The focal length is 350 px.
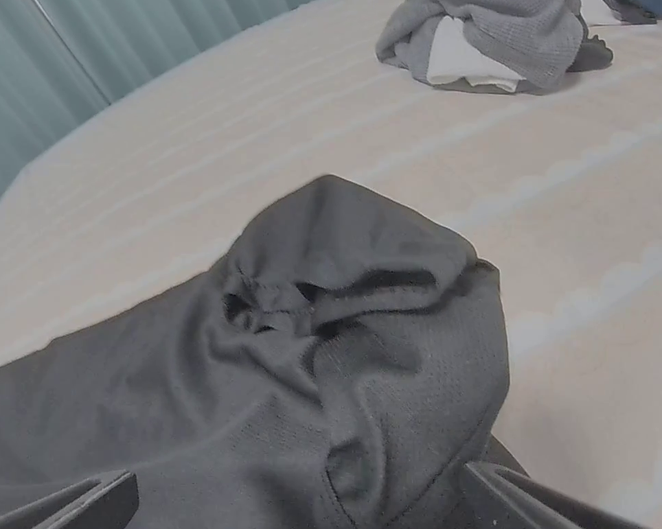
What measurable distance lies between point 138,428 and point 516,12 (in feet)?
1.27

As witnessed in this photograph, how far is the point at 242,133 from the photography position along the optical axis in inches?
14.55

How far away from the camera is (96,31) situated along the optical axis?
3.331ft

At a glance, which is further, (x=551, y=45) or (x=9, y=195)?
(x=9, y=195)

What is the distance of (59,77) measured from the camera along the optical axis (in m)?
1.06

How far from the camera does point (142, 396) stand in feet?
0.56

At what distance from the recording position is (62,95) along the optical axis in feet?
3.65

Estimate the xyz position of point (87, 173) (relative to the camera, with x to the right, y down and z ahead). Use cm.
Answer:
(-41.3, -16.6, 52.1)

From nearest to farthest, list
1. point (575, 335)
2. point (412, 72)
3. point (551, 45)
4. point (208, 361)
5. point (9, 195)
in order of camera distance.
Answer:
1. point (575, 335)
2. point (208, 361)
3. point (551, 45)
4. point (412, 72)
5. point (9, 195)

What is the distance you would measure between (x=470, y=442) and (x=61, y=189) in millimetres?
705

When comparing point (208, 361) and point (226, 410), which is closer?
point (226, 410)

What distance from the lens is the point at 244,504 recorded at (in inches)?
4.77

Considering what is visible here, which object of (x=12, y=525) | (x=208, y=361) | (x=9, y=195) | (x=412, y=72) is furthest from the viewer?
(x=9, y=195)

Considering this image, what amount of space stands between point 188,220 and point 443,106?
0.23 m

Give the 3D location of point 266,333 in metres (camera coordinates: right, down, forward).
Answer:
(-0.032, 0.034, 0.172)

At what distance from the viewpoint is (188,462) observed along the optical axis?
0.14 meters

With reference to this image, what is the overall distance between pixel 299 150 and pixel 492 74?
0.17m

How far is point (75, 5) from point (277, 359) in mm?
1530

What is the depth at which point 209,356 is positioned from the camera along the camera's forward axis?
0.18 m

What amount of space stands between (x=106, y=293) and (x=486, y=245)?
276 millimetres

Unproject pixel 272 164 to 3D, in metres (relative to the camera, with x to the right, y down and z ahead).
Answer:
(-0.049, -0.086, 0.298)

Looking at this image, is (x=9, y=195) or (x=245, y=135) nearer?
(x=245, y=135)

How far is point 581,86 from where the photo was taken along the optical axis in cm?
25.1
